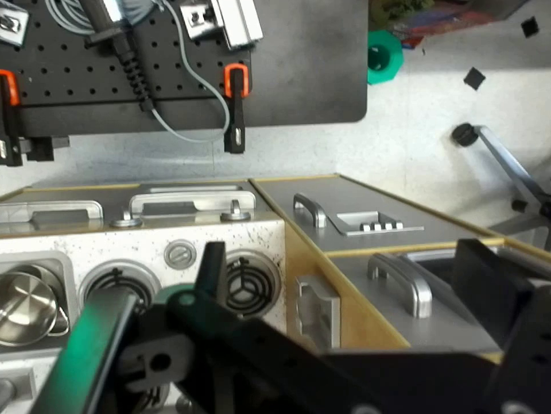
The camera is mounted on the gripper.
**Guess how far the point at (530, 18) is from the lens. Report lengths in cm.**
131.9

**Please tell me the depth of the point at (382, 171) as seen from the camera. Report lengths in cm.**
134.1

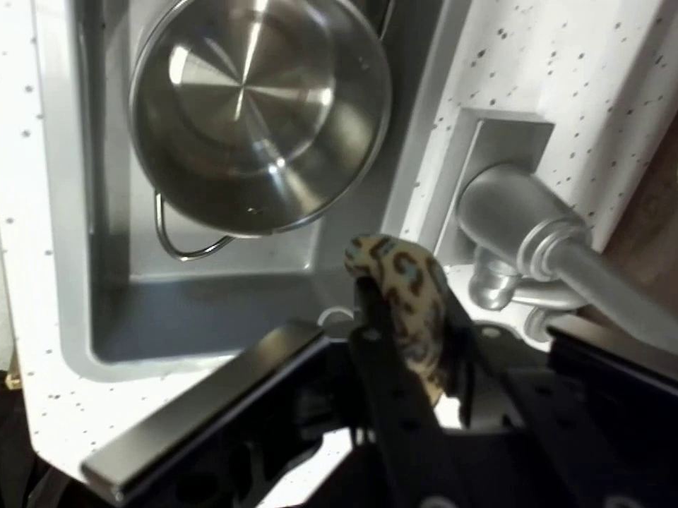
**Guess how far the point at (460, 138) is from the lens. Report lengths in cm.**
28.6

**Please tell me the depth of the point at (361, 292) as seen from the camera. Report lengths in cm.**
15.3

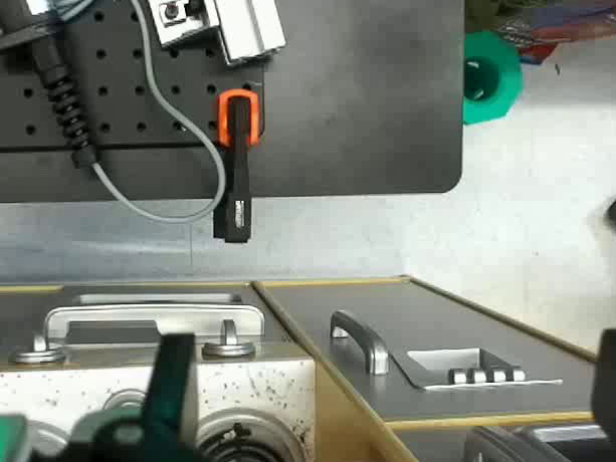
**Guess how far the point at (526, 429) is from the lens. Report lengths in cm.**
55.3

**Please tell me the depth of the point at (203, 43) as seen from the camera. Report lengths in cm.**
56.8

